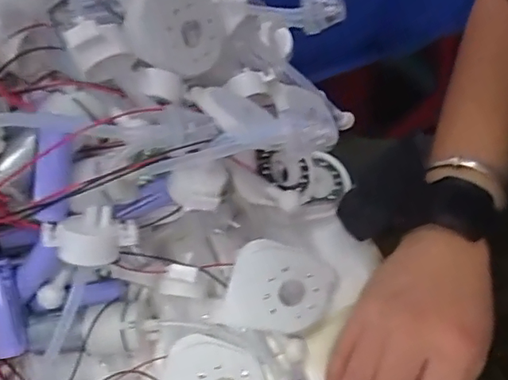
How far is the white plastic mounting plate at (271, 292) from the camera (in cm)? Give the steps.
Edges: (230, 278), (328, 306)
Real span ≈ 5.8 cm
Apparent span = √((328 - 230)² + (306 - 278)²) = 102 px
Focal length ≈ 520 px
Distance from the camera = focal length · real span / apparent span = 520 · 5.8 / 102 = 29.6 cm
